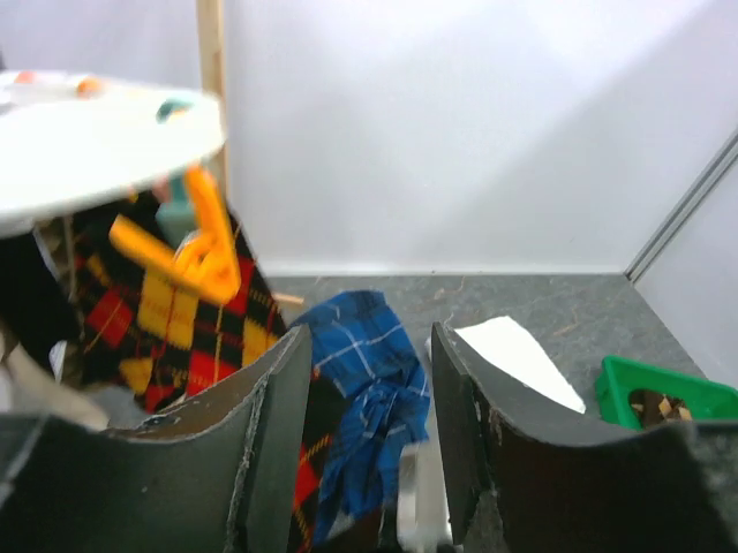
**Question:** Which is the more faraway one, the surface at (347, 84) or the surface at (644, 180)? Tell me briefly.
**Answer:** The surface at (644, 180), I'd say.

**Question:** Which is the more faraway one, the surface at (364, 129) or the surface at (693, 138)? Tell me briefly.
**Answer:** The surface at (693, 138), I'd say.

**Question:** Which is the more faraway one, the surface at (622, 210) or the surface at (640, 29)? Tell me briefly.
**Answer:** The surface at (622, 210), I'd say.

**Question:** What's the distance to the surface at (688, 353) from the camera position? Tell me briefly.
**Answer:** Somewhere near 94 cm.

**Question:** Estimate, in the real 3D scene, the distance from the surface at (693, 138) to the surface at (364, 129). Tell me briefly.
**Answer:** Straight line: 63 cm.

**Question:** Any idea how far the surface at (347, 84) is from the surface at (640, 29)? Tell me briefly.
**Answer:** About 45 cm apart.

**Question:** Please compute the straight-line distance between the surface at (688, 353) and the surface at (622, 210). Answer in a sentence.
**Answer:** The distance is about 33 cm.

